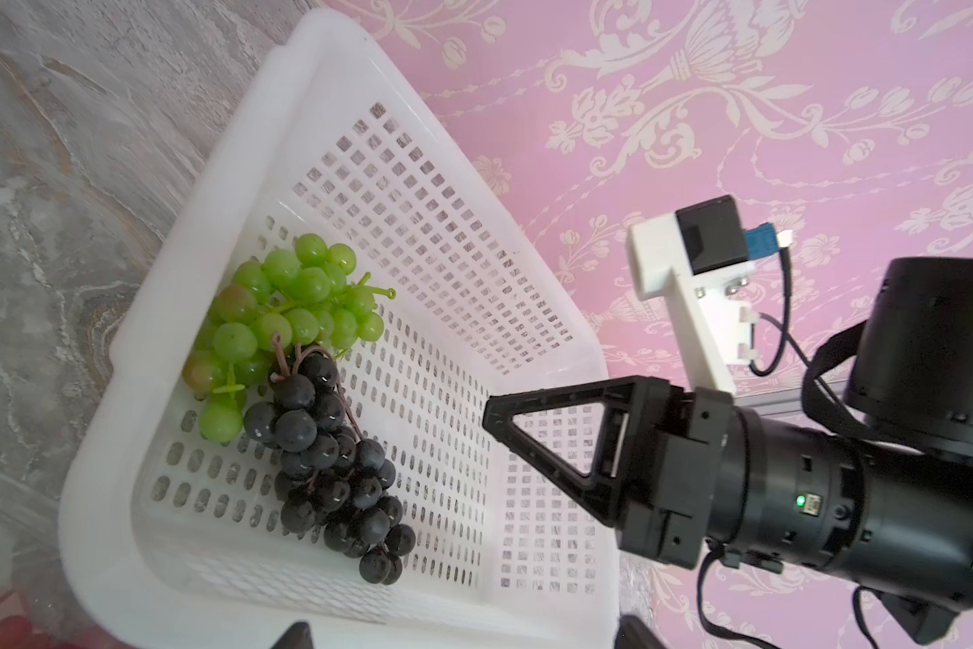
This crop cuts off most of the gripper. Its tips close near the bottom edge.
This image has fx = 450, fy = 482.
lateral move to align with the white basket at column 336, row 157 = Left: 3.0 inches
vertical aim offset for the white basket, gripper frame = Up: 3.2 inches
